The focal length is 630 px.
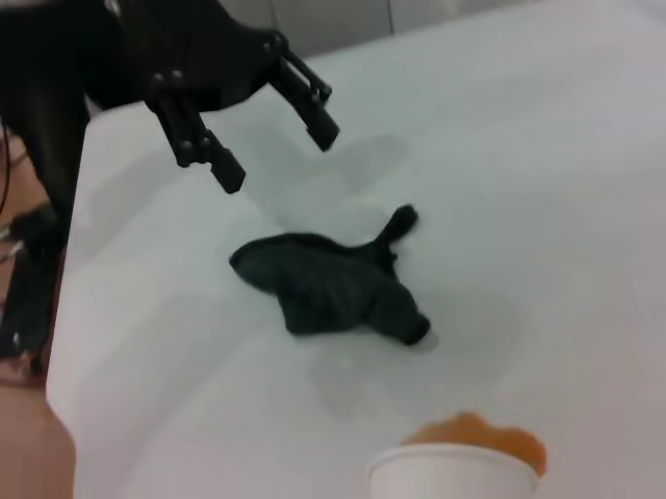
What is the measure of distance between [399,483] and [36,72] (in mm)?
1146

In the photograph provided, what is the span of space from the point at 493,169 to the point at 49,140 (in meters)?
1.033

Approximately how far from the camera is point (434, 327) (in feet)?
1.278

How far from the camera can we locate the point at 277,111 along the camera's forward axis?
0.635m

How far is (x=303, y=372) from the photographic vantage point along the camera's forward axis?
385mm

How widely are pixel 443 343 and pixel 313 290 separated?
0.090 m

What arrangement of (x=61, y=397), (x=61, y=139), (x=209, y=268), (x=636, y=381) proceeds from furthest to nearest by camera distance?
1. (x=61, y=139)
2. (x=209, y=268)
3. (x=61, y=397)
4. (x=636, y=381)

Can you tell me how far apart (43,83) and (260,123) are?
74.9 cm

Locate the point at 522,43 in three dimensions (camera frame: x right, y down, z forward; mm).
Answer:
(183, -209, 635)

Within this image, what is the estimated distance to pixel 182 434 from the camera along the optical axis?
1.208ft

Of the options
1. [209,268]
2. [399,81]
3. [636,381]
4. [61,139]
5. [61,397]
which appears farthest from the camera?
[61,139]

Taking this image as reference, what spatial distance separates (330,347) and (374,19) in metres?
1.368

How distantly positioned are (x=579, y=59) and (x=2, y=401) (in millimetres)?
1303

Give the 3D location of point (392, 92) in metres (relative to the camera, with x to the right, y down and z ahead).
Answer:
(0.051, -0.155, 0.612)

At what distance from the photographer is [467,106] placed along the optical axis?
568 mm

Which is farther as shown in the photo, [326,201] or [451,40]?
[451,40]

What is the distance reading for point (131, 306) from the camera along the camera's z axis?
0.457 meters

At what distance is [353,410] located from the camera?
35.8cm

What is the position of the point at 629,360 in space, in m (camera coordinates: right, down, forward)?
(0.158, 0.060, 0.348)

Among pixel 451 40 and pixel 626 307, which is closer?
pixel 626 307

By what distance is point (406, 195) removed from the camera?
491mm

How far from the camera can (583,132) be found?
50.8cm
